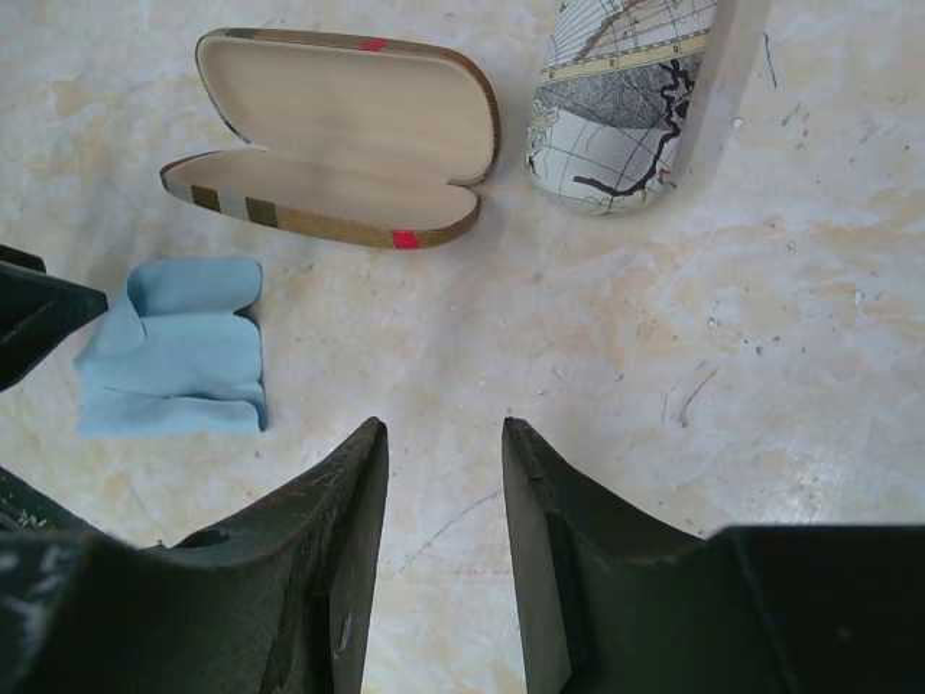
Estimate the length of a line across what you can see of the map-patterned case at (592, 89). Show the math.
True span ≈ 5.7 cm
Opposite edges: (541, 75), (685, 115)
Span in the image = √((685 - 541)² + (115 - 75)²) = 149 px
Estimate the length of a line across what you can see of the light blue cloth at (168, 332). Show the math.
True span ≈ 10.0 cm
Opposite edges: (166, 261), (172, 434)
Span in the image = √((172 - 166)² + (434 - 261)²) = 173 px
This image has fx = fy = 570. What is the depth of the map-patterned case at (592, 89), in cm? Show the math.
Distance = focal length × true span / span in the image = 570 × 5.7 / 149 = 21.8 cm
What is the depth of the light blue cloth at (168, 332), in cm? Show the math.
Distance = focal length × true span / span in the image = 570 × 10.0 / 173 = 32.9 cm
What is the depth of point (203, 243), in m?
0.321
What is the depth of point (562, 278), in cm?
25.1
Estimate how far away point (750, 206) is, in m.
0.228
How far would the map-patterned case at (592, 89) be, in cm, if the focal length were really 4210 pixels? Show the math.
Distance = focal length × true span / span in the image = 4210 × 5.7 / 149 = 161.1 cm
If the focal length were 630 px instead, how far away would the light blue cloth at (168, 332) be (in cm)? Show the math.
Distance = focal length × true span / span in the image = 630 × 10.0 / 173 = 36.4 cm
